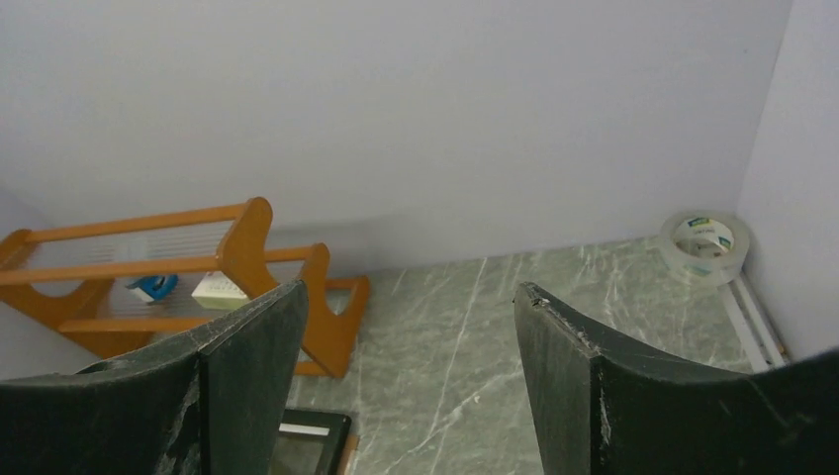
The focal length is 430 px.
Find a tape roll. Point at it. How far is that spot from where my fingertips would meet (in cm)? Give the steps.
Where the fingertips would meet: pixel (410, 289), depth ≈ 14.9 cm
Tape roll: pixel (703, 237), depth ≈ 62.6 cm
Forward = object depth - fingertip depth = 62.6 - 14.9 = 47.7 cm
Right of the fingertips ≈ 41.2 cm
Down from the fingertips ≈ -1.7 cm
Total distance = √(forward² + right² + down²) = √(47.7² + 41.2² + (-1.7)²) = 63.1 cm
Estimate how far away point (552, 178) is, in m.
0.629
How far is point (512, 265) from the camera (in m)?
0.730
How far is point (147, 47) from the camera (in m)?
0.550
